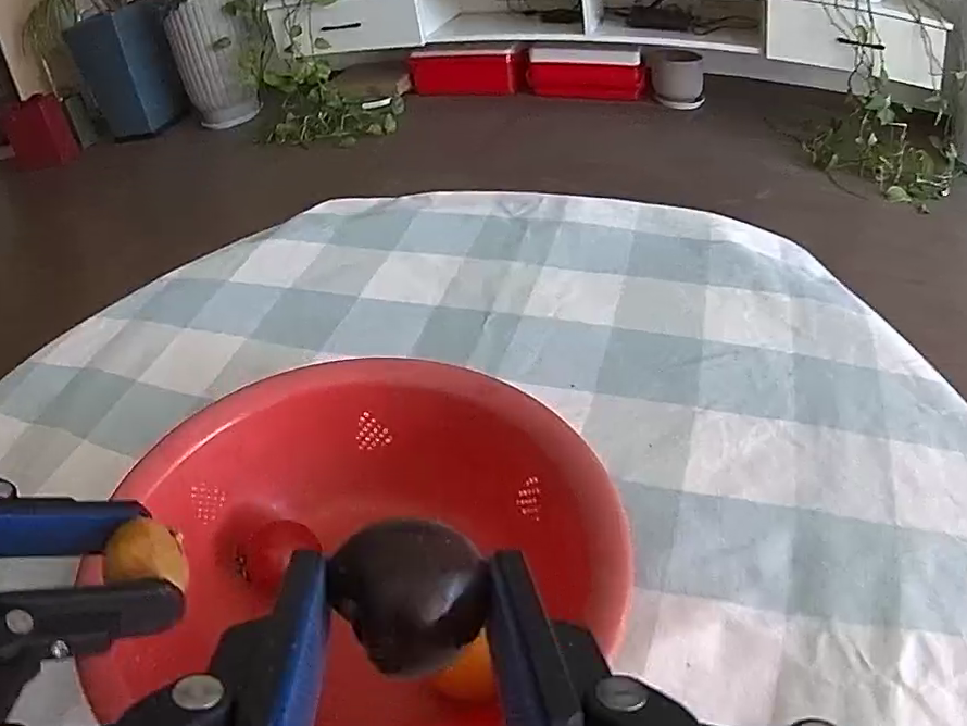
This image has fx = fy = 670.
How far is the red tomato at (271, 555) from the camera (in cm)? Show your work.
Physical size ≈ 3.3 cm
Endpoints: (246, 579), (304, 526)
Size in pixels = sqrt((304 - 246)^2 + (579 - 526)^2) = 79 px
Depth = focal length * physical size / size in pixels = 670 * 3.3 / 79 = 28.0 cm
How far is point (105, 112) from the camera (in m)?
2.33
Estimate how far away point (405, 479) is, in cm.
29.5
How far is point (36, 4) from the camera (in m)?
2.33
